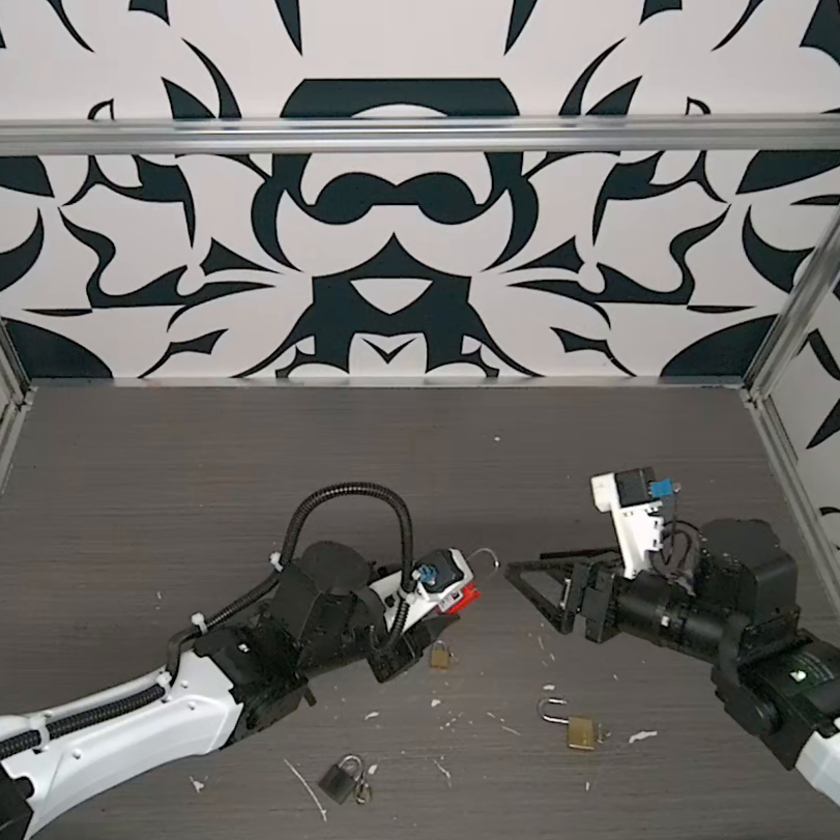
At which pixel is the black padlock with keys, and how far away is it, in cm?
(346, 781), 85.0 cm
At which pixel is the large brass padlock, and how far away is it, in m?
(581, 731), 0.882 m
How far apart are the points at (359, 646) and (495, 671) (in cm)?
31.4
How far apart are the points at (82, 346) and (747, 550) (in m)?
0.993
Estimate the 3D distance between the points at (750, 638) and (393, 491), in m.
0.284
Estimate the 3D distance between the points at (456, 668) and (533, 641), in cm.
10.4
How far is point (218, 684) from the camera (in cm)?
57.9
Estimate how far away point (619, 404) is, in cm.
126.4
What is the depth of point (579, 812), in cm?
83.9
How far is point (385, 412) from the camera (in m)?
1.258
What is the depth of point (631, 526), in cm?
67.1
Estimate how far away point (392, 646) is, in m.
0.666
